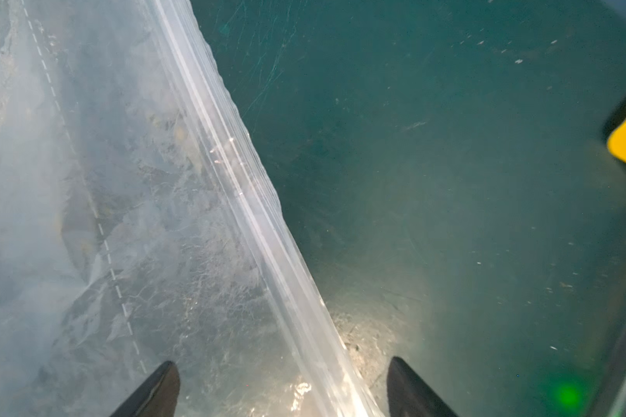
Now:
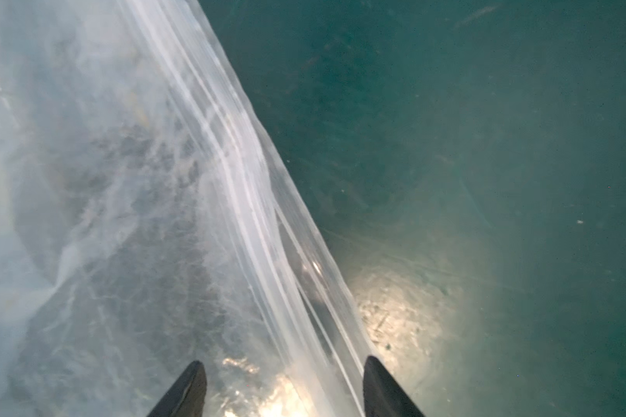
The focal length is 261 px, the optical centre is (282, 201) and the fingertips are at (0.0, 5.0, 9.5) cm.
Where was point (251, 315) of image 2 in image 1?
[253, 322]
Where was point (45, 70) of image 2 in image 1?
[102, 113]
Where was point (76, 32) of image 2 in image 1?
[130, 89]
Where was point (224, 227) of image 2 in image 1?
[235, 246]
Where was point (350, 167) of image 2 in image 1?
[333, 214]
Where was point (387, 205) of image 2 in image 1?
[357, 243]
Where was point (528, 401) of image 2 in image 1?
[452, 390]
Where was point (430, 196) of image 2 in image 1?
[386, 239]
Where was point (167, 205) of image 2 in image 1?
[188, 225]
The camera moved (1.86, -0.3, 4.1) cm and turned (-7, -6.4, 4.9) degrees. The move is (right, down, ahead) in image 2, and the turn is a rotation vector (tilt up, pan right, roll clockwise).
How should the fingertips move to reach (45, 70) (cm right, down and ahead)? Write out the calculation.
In image 1: (102, 113)
Lens distortion: small
With the camera's turn undone = (102, 113) rotated by (7, 6.4, -4.9) degrees = (128, 98)
Disparity in x = 128 - 45 = 83 px
Pixels from centre = 128 - 282 = -154 px
Depth = (focal length · move right - pixels from centre · move ahead) / disparity = (261 · 1.86 - (-154) · 4.1) / 83 = (485.46 - (-631.4)) / 83 = 1116.86 / 83 = 13.5 cm
Right of the camera ≈ -12.3 cm
Down from the camera ≈ -6.4 cm
From the fingertips = (right, down, depth) - fingertips = (-12.3, -6.4, 13.5) - (0.0, 5.0, 9.5) = (-12.3, -11.4, 4.0) cm
If I closed now, would that point be between the fingertips? no
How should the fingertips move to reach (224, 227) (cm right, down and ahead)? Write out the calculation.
In image 1: (235, 246)
Lens distortion: small
With the camera's turn undone = (235, 246) rotated by (7, 6.4, -4.9) degrees = (268, 216)
Disparity in x = 268 - 224 = 44 px
Pixels from centre = 268 - 282 = -14 px
Depth = (focal length · move right - pixels from centre · move ahead) / disparity = (261 · 1.86 - (-14) · 4.1) / 44 = (485.46 - (-57.4)) / 44 = 542.86 / 44 = 12.3 cm
Right of the camera = (x - centre x) · depth / focal length = (224 - 282) · 12.3 / 261 = -2.7 cm
Down from the camera = (y - centre y) · depth / focal length = (227 - 201) · 12.3 / 261 = 1.2 cm
From the fingertips = (right, down, depth) - fingertips = (-2.7, 1.2, 12.3) - (0.0, 5.0, 9.5) = (-2.7, -3.8, 2.8) cm
If I closed now, would that point be between the fingertips? no
